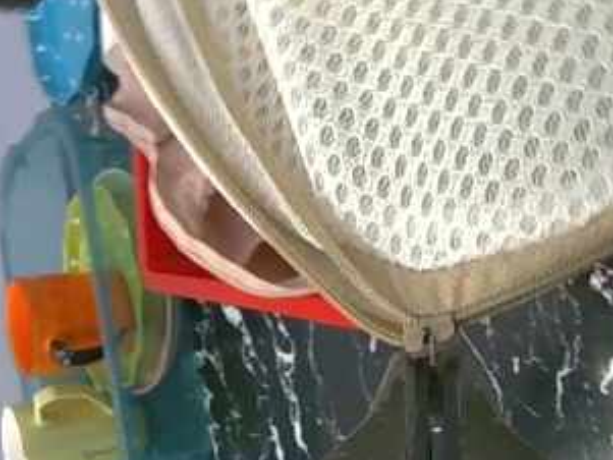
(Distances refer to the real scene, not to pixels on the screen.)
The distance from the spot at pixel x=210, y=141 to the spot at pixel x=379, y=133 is 4 centimetres.
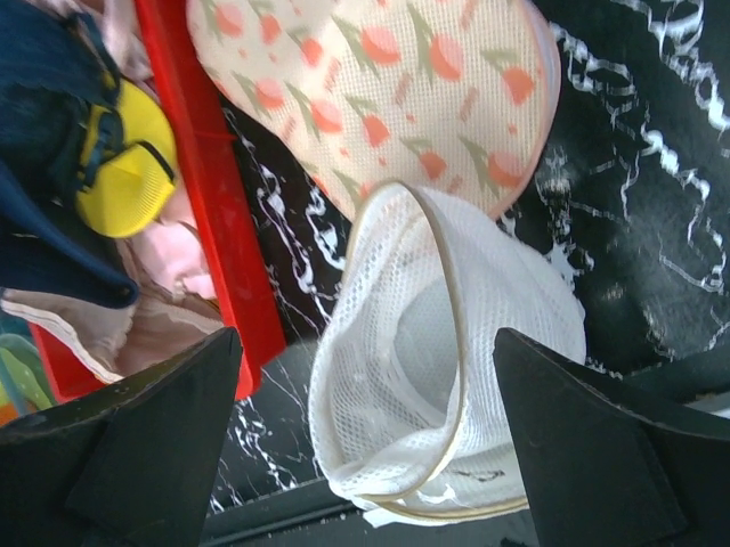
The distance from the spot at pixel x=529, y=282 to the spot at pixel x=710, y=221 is 12 centimetres.
